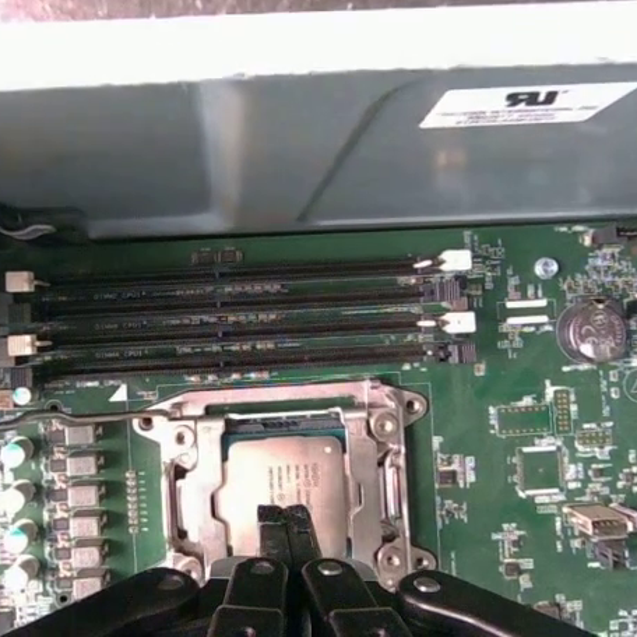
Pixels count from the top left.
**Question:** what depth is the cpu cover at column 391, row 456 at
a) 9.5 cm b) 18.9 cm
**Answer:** b) 18.9 cm

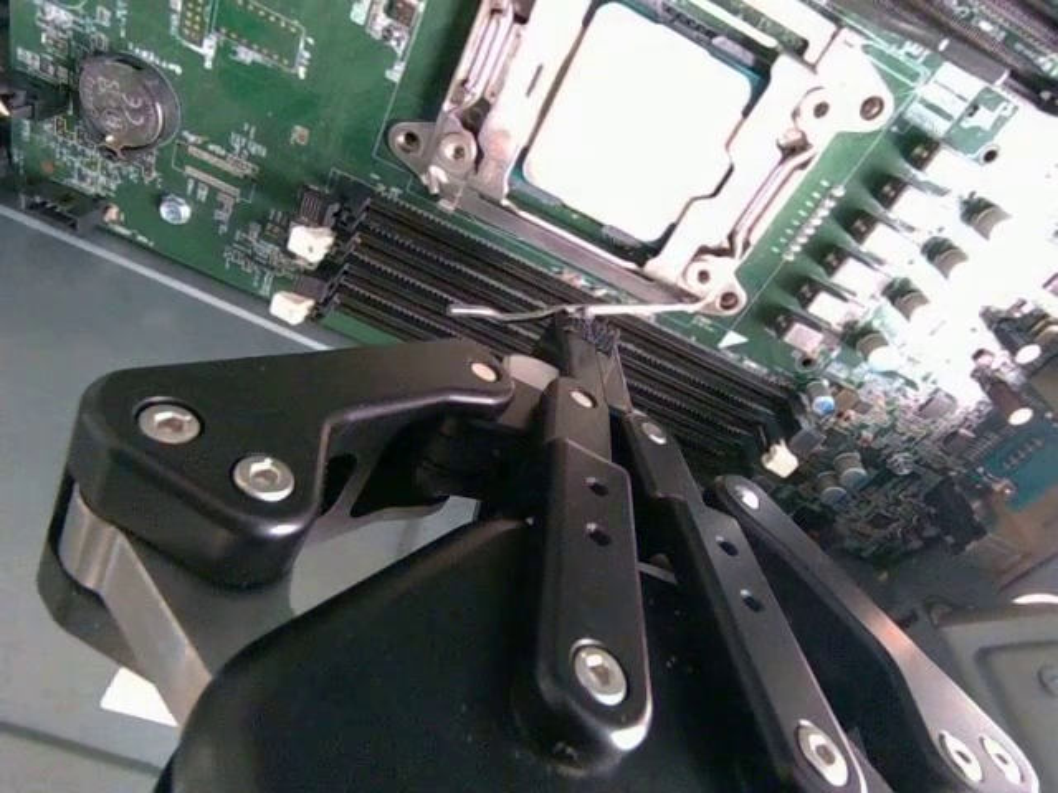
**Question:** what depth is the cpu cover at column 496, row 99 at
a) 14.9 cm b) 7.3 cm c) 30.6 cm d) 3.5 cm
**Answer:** a) 14.9 cm

